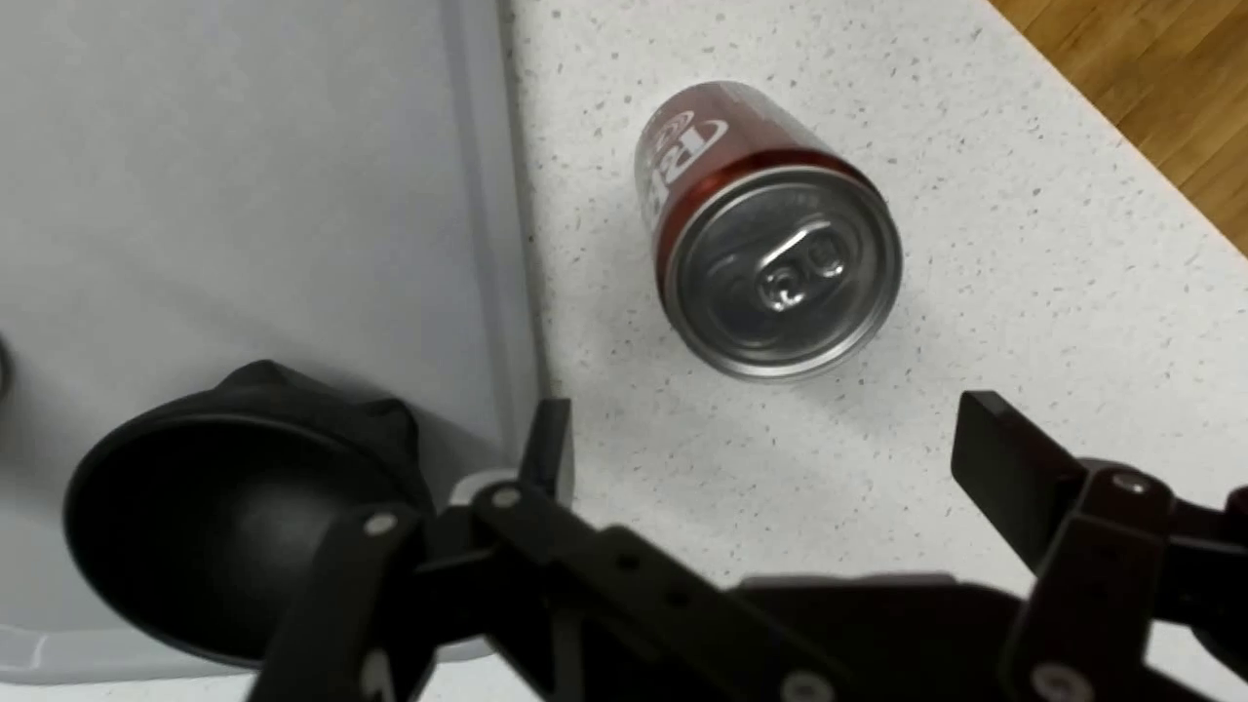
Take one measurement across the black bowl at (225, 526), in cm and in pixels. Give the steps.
Actual span: about 11.5 cm
Edge pixels: (114, 610), (355, 399)
Span in the image = sqrt((355 - 114)^2 + (610 - 399)^2) = 320 px
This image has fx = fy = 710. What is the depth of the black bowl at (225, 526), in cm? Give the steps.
Depth = focal length * actual span / span in the image = 710 * 11.5 / 320 = 25.5 cm
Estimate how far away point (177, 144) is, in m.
0.24
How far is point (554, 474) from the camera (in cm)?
12.6
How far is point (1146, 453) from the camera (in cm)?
32.5
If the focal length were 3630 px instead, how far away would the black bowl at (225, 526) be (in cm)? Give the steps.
Depth = focal length * actual span / span in the image = 3630 * 11.5 / 320 = 130.5 cm
